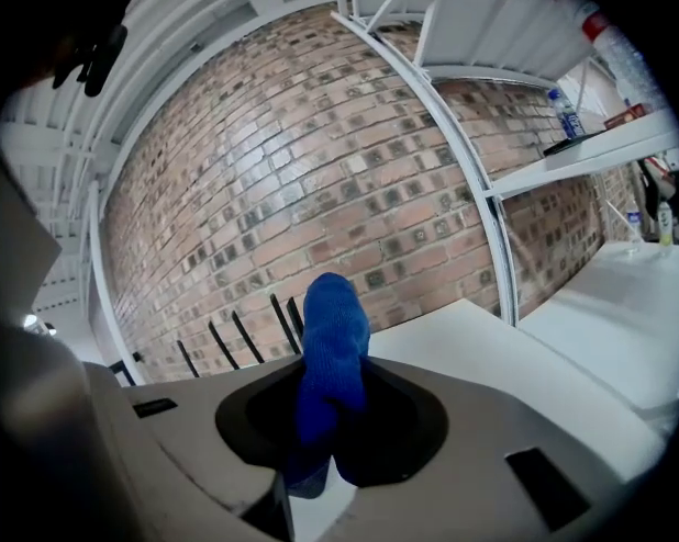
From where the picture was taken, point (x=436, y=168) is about 37.6 centimeters away.
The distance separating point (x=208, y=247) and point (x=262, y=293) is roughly 27.6 centimeters.
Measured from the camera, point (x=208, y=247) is 50.0 centimeters away.
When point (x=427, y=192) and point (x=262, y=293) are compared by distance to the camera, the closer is point (x=427, y=192).
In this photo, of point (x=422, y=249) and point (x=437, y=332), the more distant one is point (x=422, y=249).
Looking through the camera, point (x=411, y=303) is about 43.7 centimeters away.
